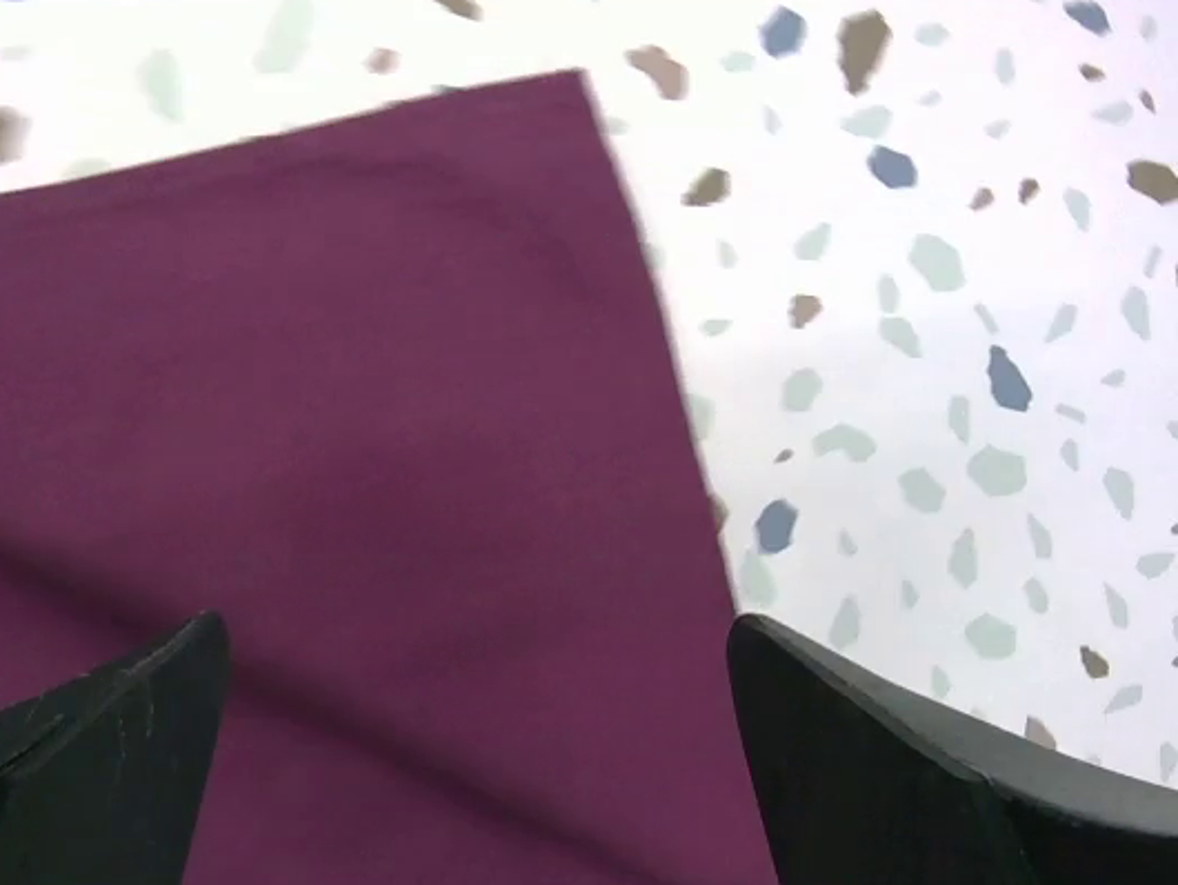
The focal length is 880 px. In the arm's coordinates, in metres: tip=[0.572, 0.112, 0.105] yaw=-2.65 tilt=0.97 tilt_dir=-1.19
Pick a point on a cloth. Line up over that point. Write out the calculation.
Cloth: pixel (330, 385)
Spot straight below the gripper: (430, 626)
Gap right in the picture ~ -0.027 m
Gap up in the picture ~ 0.063 m
Picture right, in the arm's axes = (cos(yaw), sin(yaw)) = (cos(-2.65), sin(-2.65)) = (-0.882, -0.472)
Picture up, in the arm's axes = (-sin(yaw), cos(yaw)) = (0.472, -0.882)
Move = gap right * picture right + gap up * picture up = -0.027 * (-0.882, -0.472) + 0.063 * (0.472, -0.882) = (0.054, -0.043) m
Goal = tip + move = (0.572, 0.112) + (0.054, -0.043) = (0.626, 0.069) m
Distance to move = sqrt(0.054**2 + (-0.043)**2) = 0.069 m
Already lined up (within 0.02 m)? 0.069 >= 0.02, so no
